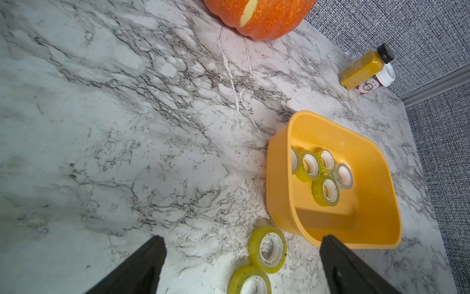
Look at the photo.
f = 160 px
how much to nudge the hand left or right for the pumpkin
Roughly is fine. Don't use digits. Right by thirty-five millimetres.
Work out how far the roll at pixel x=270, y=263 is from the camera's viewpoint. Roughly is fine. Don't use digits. One hundred ninety-six millimetres.
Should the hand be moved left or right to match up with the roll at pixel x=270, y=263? Right.
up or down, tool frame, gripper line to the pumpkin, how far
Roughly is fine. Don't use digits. Up by one hundred thirty-eight millimetres.
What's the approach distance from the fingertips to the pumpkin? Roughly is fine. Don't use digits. Two hundred thirty-three millimetres.
